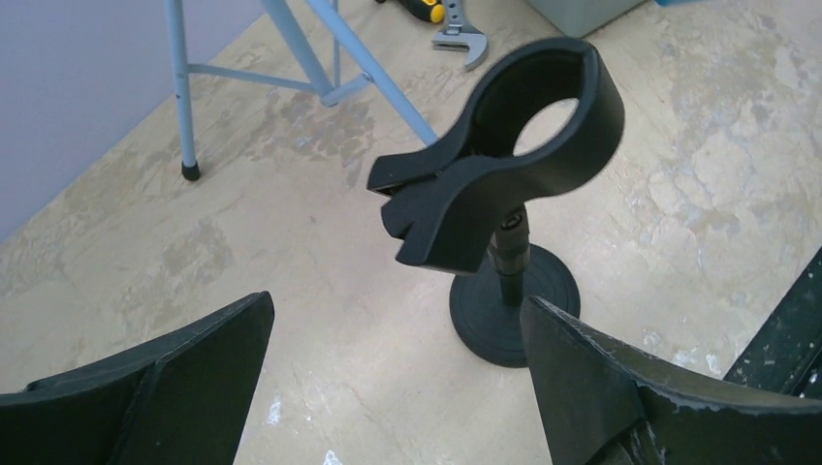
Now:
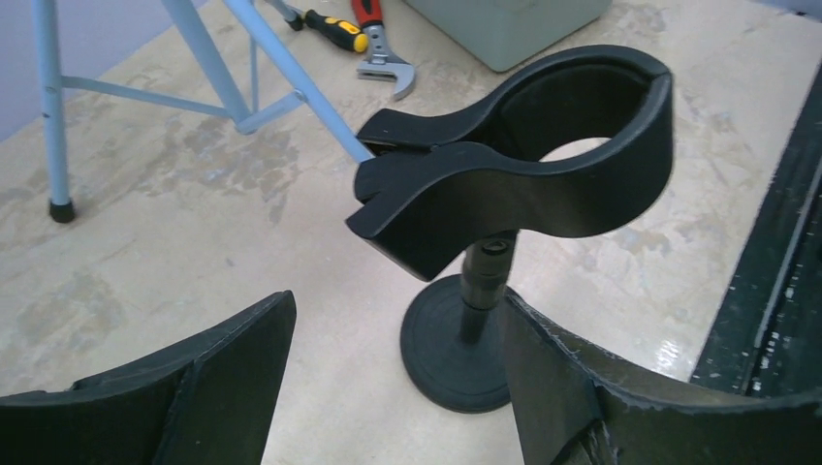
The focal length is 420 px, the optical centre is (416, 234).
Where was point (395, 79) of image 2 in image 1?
[467, 50]
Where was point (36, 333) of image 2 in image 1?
[174, 266]
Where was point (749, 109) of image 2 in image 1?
out of view
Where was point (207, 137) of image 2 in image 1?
[299, 108]
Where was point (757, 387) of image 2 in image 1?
[813, 379]
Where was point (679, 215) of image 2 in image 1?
[757, 194]
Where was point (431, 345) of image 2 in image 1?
[476, 303]
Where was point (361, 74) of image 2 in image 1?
[436, 45]
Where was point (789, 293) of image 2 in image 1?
out of view
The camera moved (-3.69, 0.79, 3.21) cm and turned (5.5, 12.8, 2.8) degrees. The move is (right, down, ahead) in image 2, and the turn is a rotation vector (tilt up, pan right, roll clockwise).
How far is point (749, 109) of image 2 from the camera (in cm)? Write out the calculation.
Same point in image 1: out of view, so can't triangulate
Depth by eye ≈ 43.6 cm
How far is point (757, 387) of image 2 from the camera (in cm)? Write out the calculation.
Same point in image 1: (813, 379)
Lens distortion: small
With the camera's turn undone = (813, 379) rotated by (-5.5, -12.8, -2.8) degrees = (680, 383)
Shift in x = 680 − 757 = -77 px
Pixels from centre = 680 − 416 = 264 px
Depth = (focal length × move right − pixels from centre × move ahead) ÷ shift = (420 × (-3.69) − 264 × 3.21) ÷ (-77) = (-1549.8 − 847.44) ÷ (-77) = -2397.24 ÷ (-77) = 31.1 cm
